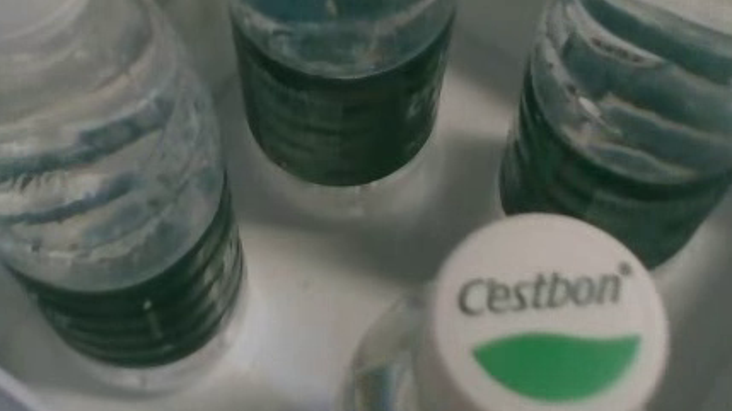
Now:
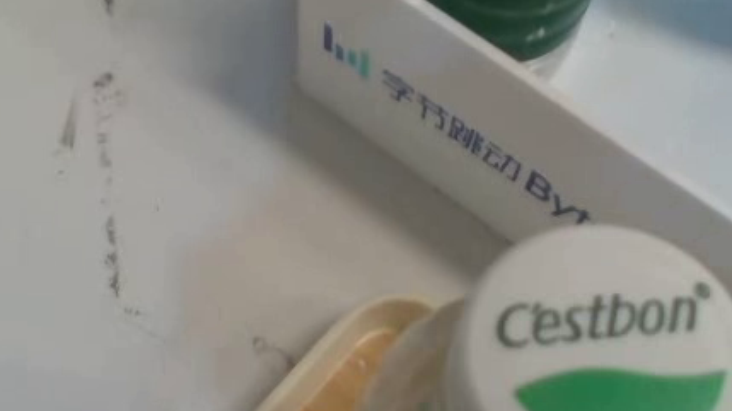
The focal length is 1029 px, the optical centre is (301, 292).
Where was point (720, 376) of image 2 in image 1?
moved
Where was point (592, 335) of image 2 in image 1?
moved
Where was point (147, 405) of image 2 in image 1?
out of view
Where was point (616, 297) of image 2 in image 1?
moved
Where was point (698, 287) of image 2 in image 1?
moved
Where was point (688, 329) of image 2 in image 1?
moved
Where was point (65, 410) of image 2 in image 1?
out of view
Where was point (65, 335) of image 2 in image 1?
out of view
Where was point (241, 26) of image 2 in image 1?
out of view
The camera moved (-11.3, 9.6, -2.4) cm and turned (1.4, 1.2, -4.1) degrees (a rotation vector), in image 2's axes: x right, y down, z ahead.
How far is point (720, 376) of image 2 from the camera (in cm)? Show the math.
Same point in image 1: it moved, so can't triangulate
Depth ≈ 11.8 cm
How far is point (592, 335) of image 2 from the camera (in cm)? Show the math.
Same point in image 1: it moved, so can't triangulate
Depth ≈ 12.0 cm
